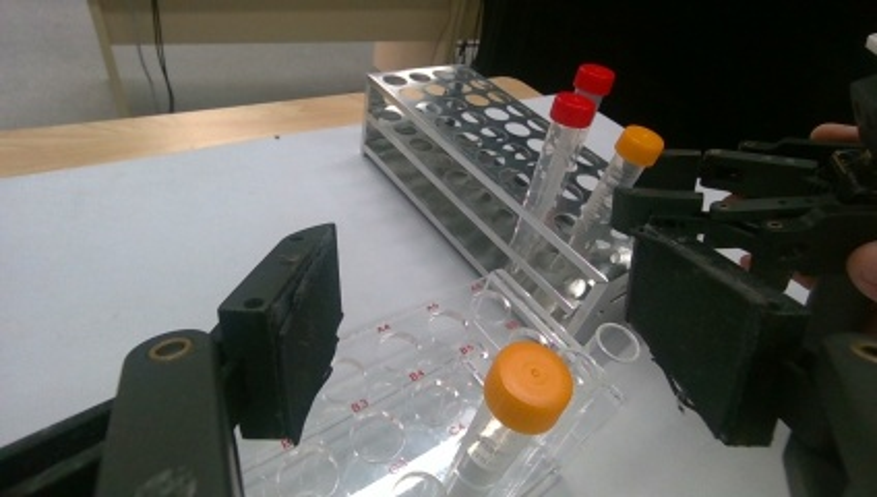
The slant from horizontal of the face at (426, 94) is 1°.
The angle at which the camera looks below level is 41°.
